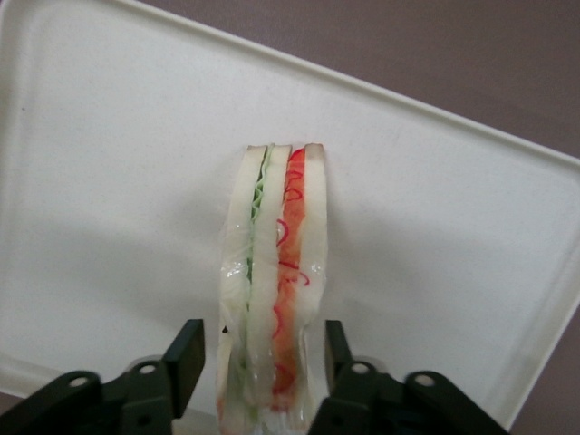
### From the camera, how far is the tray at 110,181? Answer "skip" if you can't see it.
22.1 centimeters.

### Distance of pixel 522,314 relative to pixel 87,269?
29.3 centimeters.

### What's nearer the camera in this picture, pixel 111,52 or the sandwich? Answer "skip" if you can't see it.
The sandwich.

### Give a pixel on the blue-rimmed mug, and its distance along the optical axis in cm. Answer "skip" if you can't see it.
skip

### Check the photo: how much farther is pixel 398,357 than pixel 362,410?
15.6 centimeters.

